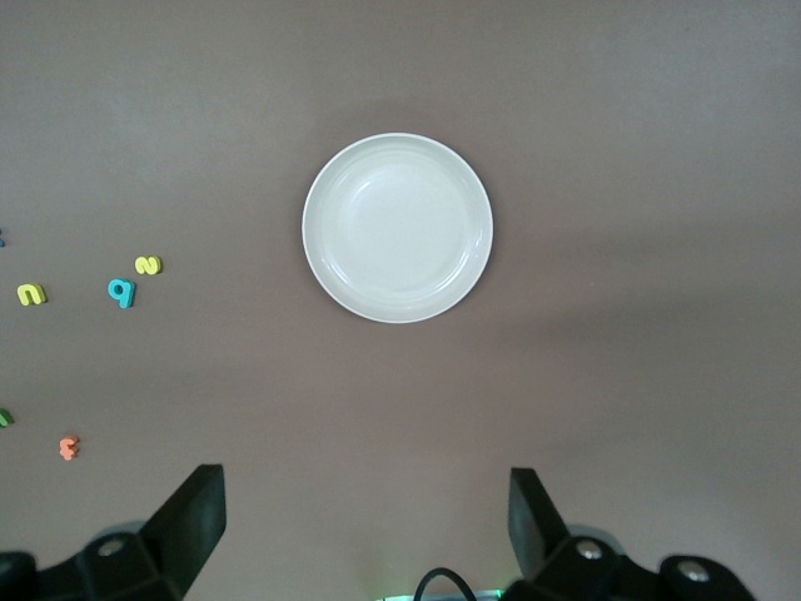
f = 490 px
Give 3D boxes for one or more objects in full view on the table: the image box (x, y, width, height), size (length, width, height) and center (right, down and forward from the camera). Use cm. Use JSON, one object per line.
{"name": "white plate", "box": [302, 133, 191, 190], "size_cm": [19.4, 19.4, 1.8], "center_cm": [-0.3, -7.4, 52.0]}

